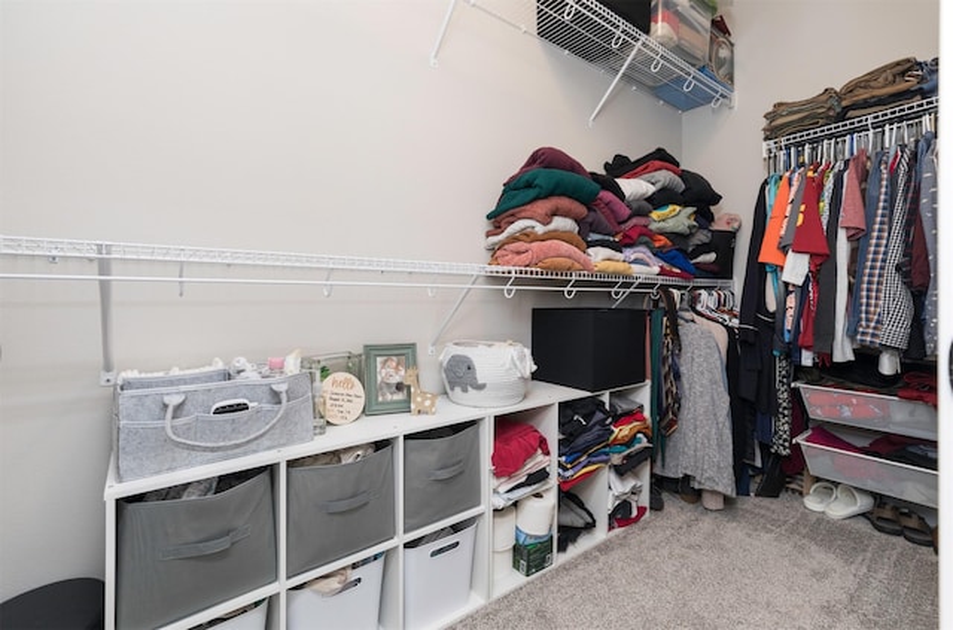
est. length of the gray fabric bin at pixel column 206, row 419 ... 1.4 ft
